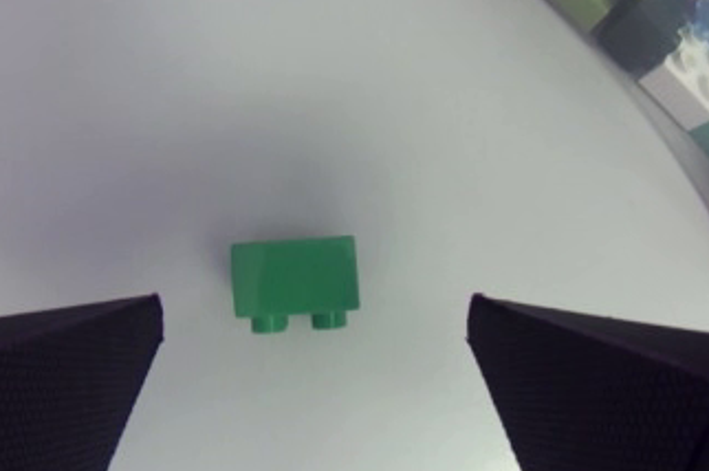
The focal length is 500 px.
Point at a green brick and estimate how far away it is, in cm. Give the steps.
Position in the image: (293, 274)
Edge pixels: (234, 289), (357, 280)
Size in the image = sqrt((357 - 234)^2 + (289 - 280)^2) = 123 px
True size ≈ 3.1 cm
Depth = focal length * true size / size in the image = 500 * 3.1 / 123 = 12.6 cm
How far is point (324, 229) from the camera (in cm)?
15.8
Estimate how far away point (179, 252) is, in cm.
15.5
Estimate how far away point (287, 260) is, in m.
0.125
